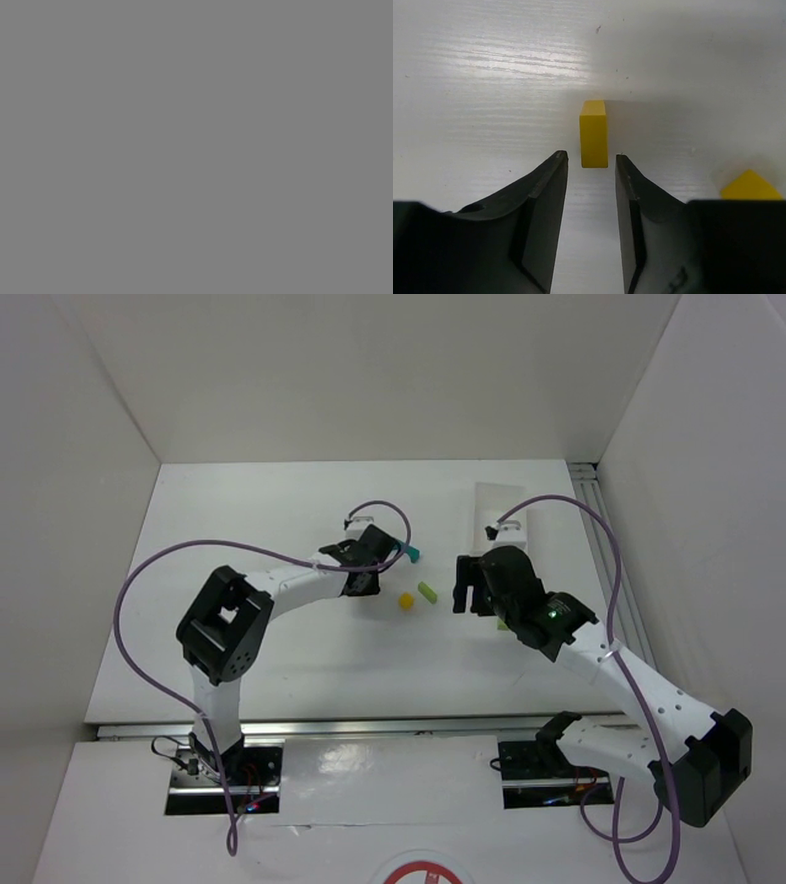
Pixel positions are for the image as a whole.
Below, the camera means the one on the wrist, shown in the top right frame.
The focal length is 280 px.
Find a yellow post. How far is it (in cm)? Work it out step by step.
Position in the image: (594, 133)
Endpoints: (580, 134), (608, 134)
Size in pixels = 608 − 580 = 28 px
Real size ≈ 1.2 cm
Depth = focal length × real size ÷ size in pixels = 280 × 1.2 ÷ 28 = 12.0 cm
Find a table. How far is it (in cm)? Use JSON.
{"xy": [481, 61], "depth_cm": 16.5}
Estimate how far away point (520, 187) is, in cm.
9.4
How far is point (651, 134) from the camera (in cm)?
17.3
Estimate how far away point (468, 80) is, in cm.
16.8
